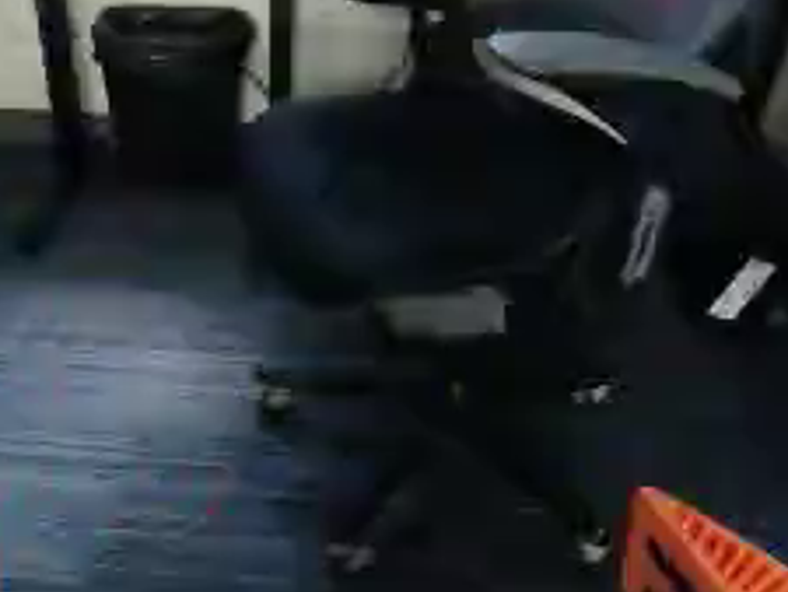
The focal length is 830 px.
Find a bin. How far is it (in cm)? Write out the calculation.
Position in the image: (176, 89)
Opposite edges: (166, 182), (174, 7)
Apparent span = √((174 − 166)² + (182 − 7)²) = 175 px
Real span ≈ 42.3 cm
Distance = focal length × real span ÷ apparent span = 830 × 42.3 ÷ 175 = 200.6 cm
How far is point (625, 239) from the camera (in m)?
0.927
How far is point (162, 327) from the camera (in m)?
1.684
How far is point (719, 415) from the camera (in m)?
1.522
